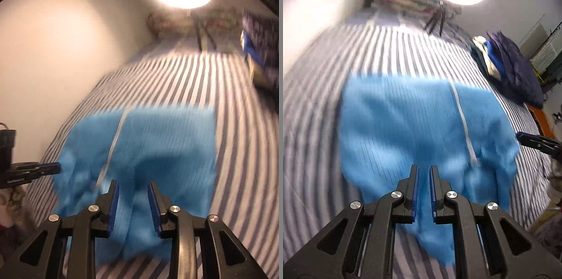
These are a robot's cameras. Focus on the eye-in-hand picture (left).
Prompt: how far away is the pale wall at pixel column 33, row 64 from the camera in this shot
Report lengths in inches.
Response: 13.5 inches or so.

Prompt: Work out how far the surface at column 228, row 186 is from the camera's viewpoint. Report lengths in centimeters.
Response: That's 16.8 centimeters.

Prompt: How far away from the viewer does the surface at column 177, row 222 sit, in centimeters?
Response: About 6.1 centimeters from the camera.

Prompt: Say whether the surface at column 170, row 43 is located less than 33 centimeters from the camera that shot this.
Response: No

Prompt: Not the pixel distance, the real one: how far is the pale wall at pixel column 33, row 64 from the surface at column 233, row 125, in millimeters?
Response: It's about 688 millimeters.

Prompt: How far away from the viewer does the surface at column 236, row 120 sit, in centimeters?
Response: It's roughly 22.3 centimeters from the lens.

